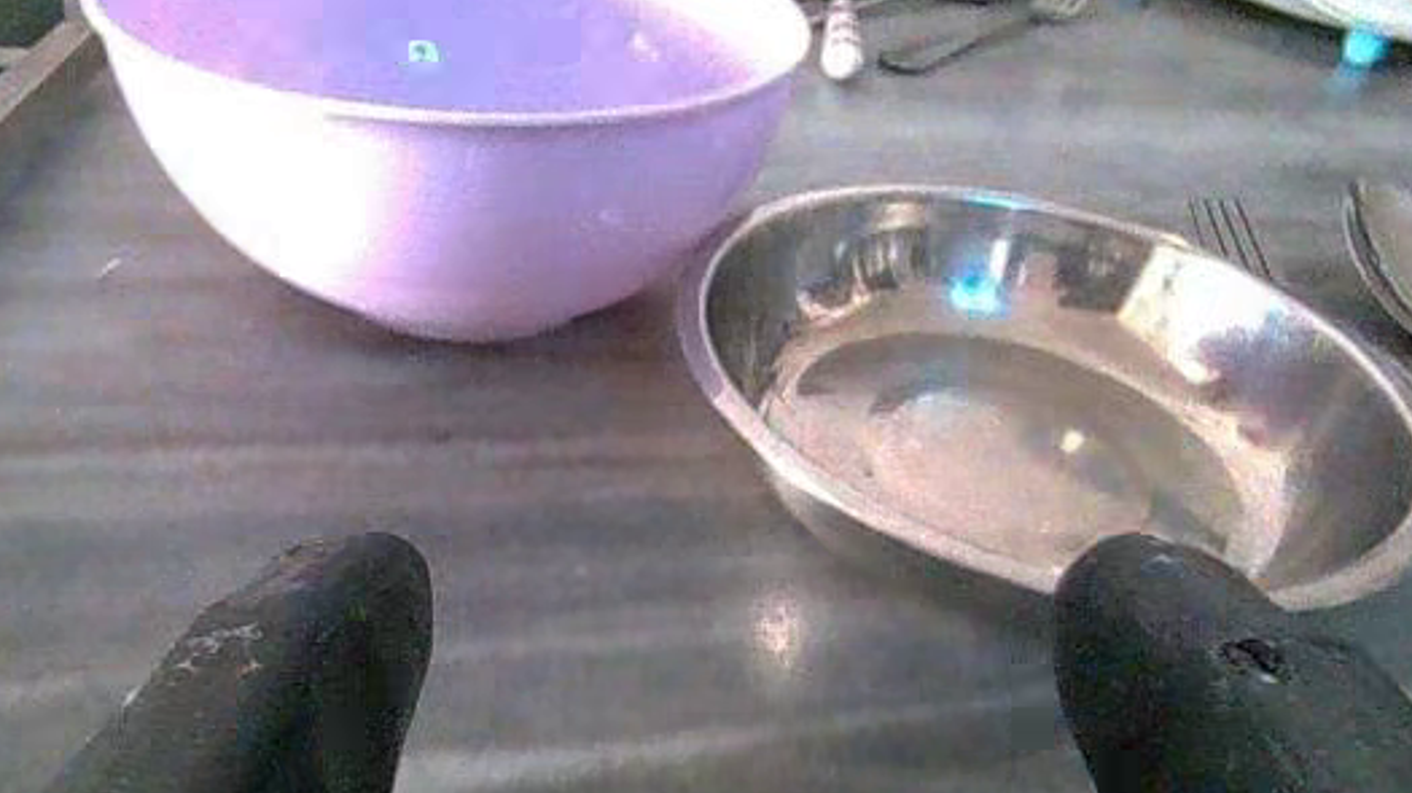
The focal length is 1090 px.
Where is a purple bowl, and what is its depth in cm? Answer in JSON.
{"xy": [466, 124], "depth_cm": 16.4}
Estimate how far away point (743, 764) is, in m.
0.158
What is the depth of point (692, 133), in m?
0.183
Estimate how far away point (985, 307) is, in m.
0.245
